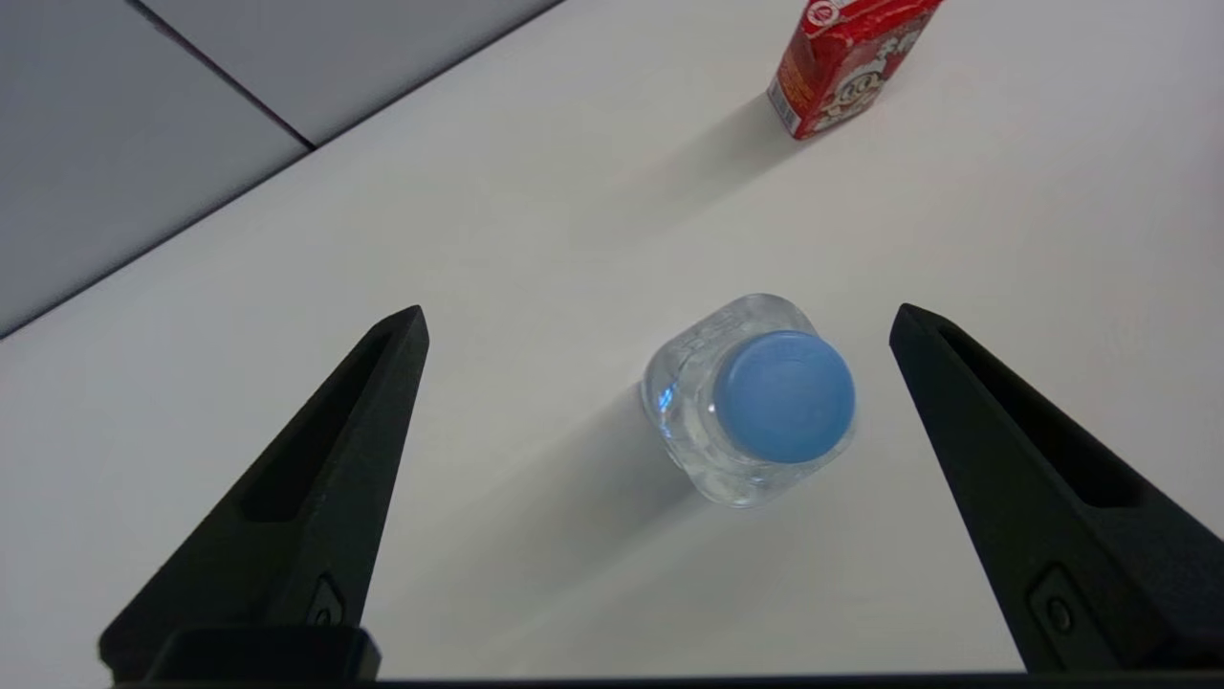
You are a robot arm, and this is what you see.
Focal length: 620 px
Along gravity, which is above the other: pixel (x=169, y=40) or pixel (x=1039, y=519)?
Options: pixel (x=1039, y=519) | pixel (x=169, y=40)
pixel (x=1039, y=519)
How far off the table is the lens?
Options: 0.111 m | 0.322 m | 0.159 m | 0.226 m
0.322 m
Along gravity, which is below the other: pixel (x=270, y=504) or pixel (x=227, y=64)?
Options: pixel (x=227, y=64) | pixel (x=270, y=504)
pixel (x=227, y=64)
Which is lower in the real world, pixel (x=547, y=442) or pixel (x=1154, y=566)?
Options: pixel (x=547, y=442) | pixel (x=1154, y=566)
pixel (x=547, y=442)
